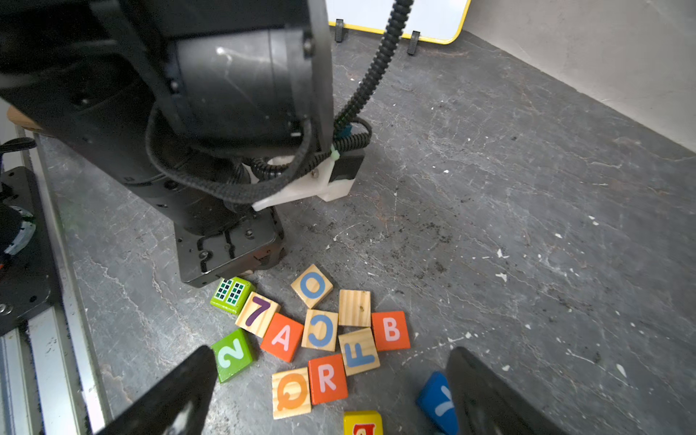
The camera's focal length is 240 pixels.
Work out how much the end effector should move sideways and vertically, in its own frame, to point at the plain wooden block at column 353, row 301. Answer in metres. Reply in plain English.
The alignment correction needed for the plain wooden block at column 353, row 301 in the gripper frame is 0.016 metres right and 0.080 metres down.
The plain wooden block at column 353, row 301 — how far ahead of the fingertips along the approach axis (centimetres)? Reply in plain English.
Along the tool axis, the plain wooden block at column 353, row 301 sits beyond the tool tip by 10.9 centimetres.
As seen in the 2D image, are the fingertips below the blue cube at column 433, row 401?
No.
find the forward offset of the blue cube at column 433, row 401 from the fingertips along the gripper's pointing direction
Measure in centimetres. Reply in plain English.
Along the gripper's pointing direction, the blue cube at column 433, row 401 lies ahead of the fingertips by 5.0 centimetres.
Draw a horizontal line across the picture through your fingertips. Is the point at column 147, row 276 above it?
Yes.
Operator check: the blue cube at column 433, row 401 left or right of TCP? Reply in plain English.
Aligning the TCP with the blue cube at column 433, row 401 requires a shift to the right.
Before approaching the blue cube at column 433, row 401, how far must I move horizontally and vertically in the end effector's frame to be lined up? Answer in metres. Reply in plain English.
To center the blue cube at column 433, row 401 on the tool axis, the gripper moves 0.077 metres right and 0.120 metres down.
